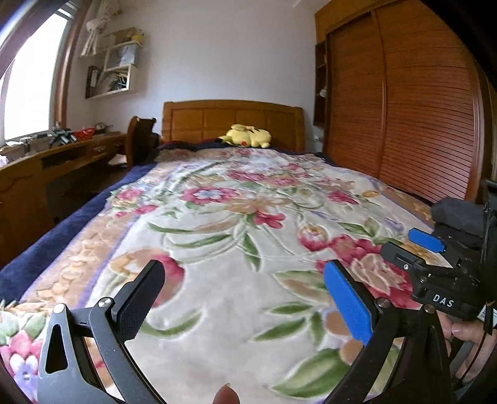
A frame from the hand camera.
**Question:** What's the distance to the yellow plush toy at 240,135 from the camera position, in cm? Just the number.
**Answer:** 155.2

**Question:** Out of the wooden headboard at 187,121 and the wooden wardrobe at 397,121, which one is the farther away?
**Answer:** wooden headboard

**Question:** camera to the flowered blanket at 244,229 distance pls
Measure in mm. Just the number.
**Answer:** 464

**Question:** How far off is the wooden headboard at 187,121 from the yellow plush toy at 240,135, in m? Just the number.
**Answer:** 0.545

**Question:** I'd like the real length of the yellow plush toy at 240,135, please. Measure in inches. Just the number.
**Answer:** 15.0

